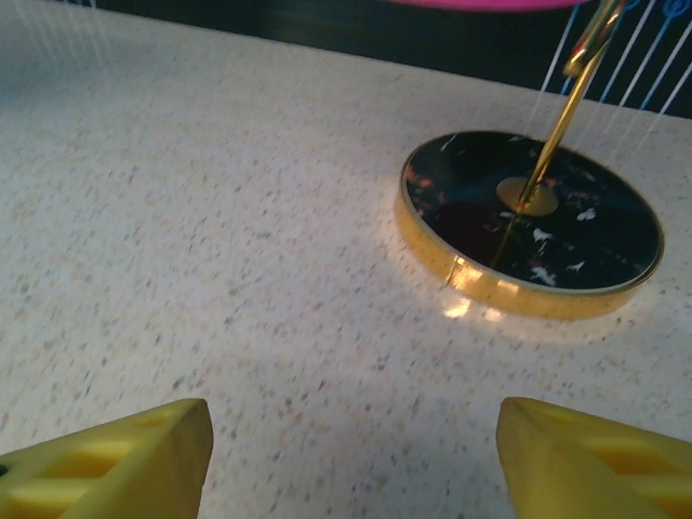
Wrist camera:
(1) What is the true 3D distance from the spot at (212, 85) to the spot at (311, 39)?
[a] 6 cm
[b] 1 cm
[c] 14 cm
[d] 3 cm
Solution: [c] 14 cm
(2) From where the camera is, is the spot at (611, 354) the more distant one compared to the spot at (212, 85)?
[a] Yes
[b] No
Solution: [b] No
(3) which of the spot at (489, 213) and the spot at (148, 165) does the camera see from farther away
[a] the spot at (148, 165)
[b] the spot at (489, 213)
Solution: [a] the spot at (148, 165)
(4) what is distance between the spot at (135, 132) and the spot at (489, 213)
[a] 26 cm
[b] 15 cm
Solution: [a] 26 cm
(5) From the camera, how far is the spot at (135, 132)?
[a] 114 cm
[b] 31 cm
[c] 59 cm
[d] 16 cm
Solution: [b] 31 cm
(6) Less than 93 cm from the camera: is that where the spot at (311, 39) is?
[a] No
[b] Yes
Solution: [b] Yes
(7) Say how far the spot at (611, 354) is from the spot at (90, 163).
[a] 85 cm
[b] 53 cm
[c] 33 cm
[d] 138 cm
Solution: [c] 33 cm
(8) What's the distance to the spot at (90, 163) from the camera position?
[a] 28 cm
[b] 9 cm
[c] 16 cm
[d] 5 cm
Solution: [a] 28 cm
